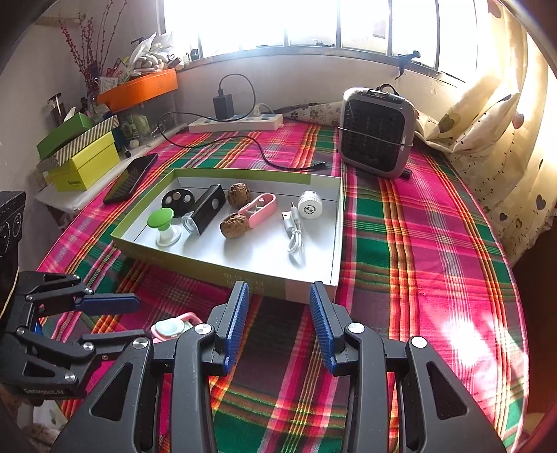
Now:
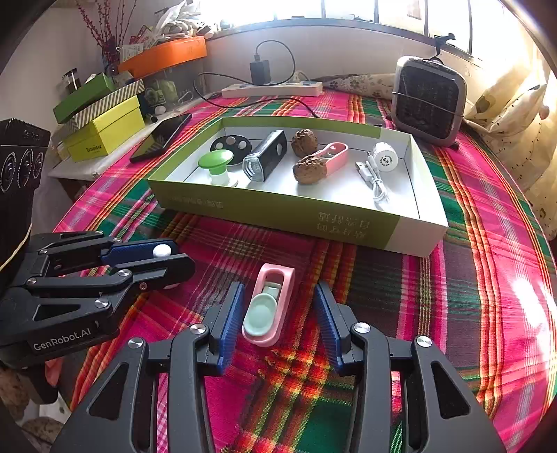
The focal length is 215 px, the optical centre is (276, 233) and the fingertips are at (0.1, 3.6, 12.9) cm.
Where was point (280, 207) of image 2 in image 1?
[197, 268]
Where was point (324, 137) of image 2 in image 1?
[259, 185]
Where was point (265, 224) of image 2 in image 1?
[194, 277]
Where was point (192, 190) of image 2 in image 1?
[140, 248]
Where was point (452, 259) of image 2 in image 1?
[362, 306]
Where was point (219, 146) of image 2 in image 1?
[168, 200]
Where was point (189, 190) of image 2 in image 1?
[138, 248]
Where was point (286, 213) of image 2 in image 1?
[204, 273]
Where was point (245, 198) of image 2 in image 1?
[174, 260]
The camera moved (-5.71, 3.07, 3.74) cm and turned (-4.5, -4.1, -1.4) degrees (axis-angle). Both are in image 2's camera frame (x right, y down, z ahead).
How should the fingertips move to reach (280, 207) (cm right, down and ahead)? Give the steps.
In image 1: (197, 268)
Lens distortion: too large to triangulate
Depth ≈ 14.0 cm
Right of the camera = (x - centre x) × depth / focal length = (280 - 276) × 14.0 / 215 = 0.3 cm
Down from the camera = (y - centre y) × depth / focal length = (207 - 233) × 14.0 / 215 = -1.7 cm
Offset = (right, down, depth) - fingertips = (0.3, -1.7, 14.0) - (0.1, 3.6, 12.9) = (0.2, -5.3, 1.1) cm
If I closed now, would that point be between the fingertips? no
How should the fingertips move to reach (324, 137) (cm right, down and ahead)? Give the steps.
In image 1: (259, 185)
Lens distortion: too large to triangulate
Depth ≈ 23.0 cm
Right of the camera ≈ 5.6 cm
Down from the camera ≈ -11.4 cm
Offset = (right, down, depth) - fingertips = (5.6, -11.4, 23.0) - (0.1, 3.6, 12.9) = (5.5, -15.0, 10.1) cm
If I closed now, would that point be between the fingertips? no
